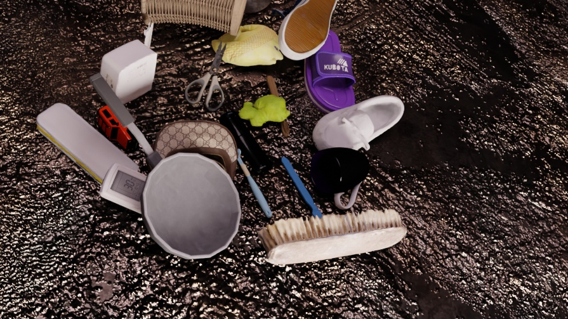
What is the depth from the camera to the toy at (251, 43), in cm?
130.5
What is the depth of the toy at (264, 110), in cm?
119.1
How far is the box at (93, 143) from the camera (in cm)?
102.0
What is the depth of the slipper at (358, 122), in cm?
121.6
